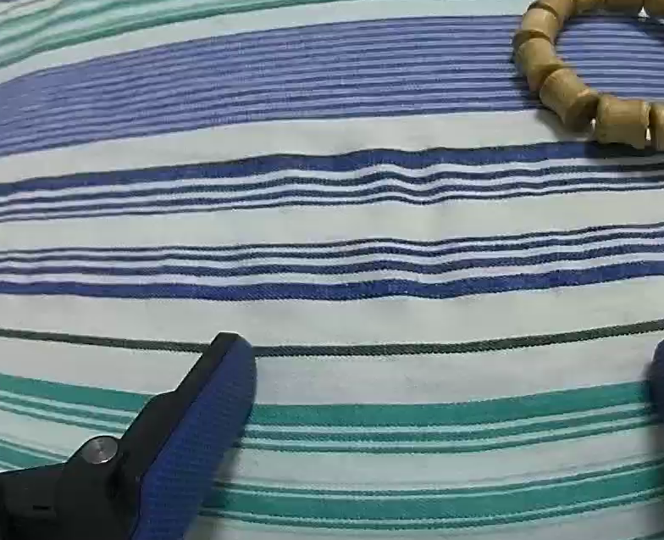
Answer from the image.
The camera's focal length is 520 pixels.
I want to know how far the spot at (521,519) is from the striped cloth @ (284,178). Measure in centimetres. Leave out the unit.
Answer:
10.7
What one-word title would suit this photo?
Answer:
Stripes
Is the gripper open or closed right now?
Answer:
It's open
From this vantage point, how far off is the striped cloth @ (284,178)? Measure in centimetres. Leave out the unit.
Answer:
14.8
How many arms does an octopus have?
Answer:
An octopus has eight arms.
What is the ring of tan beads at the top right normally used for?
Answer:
Wearing as a bracelet
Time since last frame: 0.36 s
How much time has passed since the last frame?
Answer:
0.36 s
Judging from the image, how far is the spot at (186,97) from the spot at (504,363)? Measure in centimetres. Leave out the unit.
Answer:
13.7
